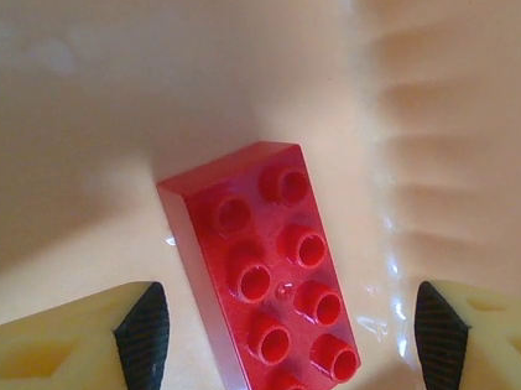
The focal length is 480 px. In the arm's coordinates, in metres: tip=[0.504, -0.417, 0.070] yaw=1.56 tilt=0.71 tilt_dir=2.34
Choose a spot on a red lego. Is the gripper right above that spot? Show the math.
Red lego: at (244, 216)
Spot straight below the gripper: (256, 284)
Offset right in the picture ≈ -0.002 m
Offset up in the picture ≈ 0.015 m
Picture right, in the arm's axes = (cos(yaw), sin(yaw)) = (cos(1.56), sin(1.56)) = (0.011, 1.000)
Picture up, in the arm's axes = (-sin(yaw), cos(yaw)) = (-1.000, 0.011)
Move = offset right × picture right + offset up × picture up = -0.002 × (0.011, 1.000) + 0.015 × (-1.000, 0.011) = (-0.015, -0.002) m
Target = tip + move = (0.504, -0.417) + (-0.015, -0.002) = (0.489, -0.419) m
Distance to move = √((-0.015)² + (-0.002)²) = 0.015 m
Lined up (within 0.02 m)? 0.015 < 0.02, so yes
